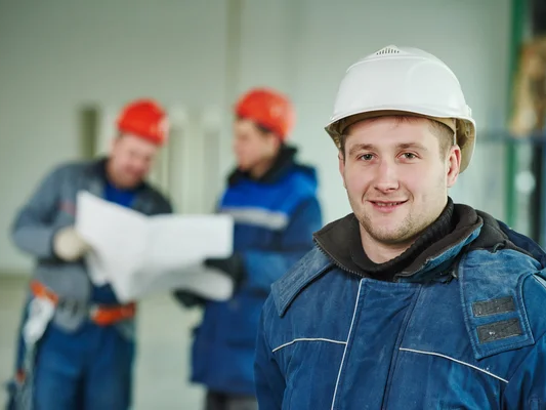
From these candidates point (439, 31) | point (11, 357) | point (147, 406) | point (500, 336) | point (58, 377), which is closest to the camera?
point (500, 336)

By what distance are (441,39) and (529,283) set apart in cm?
658

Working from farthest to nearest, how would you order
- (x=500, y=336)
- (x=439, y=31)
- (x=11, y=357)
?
(x=439, y=31), (x=11, y=357), (x=500, y=336)

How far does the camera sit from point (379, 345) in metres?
1.29

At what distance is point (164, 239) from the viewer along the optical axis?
8.94ft

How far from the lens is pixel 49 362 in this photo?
2921 mm

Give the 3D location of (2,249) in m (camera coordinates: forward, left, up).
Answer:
(8.67, 3.37, -0.56)

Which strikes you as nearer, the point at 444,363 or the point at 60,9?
the point at 444,363

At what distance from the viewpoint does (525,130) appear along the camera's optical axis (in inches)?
229

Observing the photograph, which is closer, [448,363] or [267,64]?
[448,363]

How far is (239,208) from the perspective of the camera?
2.96 meters

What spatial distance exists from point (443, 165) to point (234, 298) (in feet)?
5.53

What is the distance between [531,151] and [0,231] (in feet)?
20.7

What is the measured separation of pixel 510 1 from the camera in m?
7.32

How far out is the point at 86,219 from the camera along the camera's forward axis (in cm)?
283

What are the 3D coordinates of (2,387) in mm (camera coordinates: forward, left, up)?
(4972, 1933, -1307)

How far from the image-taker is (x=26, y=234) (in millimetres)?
2972

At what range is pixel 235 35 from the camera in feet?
26.4

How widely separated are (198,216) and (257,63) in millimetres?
5408

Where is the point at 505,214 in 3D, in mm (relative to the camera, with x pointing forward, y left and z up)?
(7112, -2404, -101)

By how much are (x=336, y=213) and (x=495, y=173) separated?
68.6 inches

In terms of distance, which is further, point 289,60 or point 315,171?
point 289,60

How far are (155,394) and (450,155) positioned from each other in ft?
13.7
